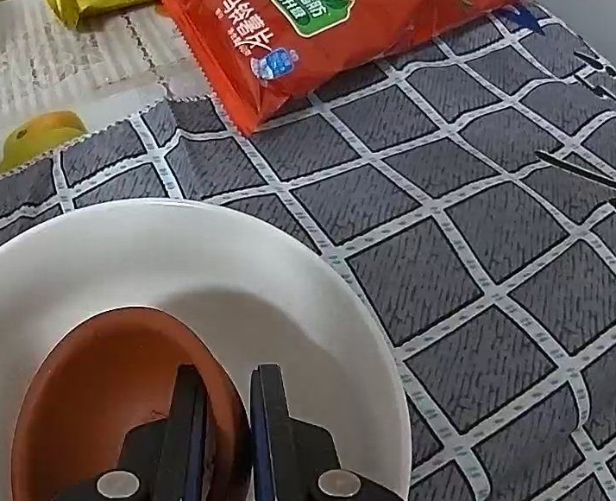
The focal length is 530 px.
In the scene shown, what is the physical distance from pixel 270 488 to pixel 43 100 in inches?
9.60

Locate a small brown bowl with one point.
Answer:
[123,427]

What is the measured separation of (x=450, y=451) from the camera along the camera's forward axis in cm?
14.0

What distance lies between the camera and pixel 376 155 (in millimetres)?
219

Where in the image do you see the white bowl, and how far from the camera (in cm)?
[11, 314], 12.4 cm

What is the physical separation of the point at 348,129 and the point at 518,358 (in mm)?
124

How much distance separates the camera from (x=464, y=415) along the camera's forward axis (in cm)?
14.7

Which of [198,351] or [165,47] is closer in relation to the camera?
[198,351]

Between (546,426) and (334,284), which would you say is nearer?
(334,284)

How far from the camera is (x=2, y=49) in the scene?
11.01 inches

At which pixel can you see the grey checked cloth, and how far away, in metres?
(563, 263), 0.173 metres

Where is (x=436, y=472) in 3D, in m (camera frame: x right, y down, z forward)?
(0.037, 0.062, 0.137)

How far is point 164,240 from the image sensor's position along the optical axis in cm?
13.4

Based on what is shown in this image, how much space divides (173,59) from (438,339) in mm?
195

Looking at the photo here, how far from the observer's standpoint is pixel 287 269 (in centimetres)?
12.6

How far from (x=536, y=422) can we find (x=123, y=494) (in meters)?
0.120

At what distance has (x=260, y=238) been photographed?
0.423ft

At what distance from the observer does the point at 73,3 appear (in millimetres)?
259

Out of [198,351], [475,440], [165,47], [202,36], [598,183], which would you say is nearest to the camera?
[198,351]

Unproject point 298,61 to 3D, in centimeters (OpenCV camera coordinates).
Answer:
(-0.2, -7.6, 20.5)
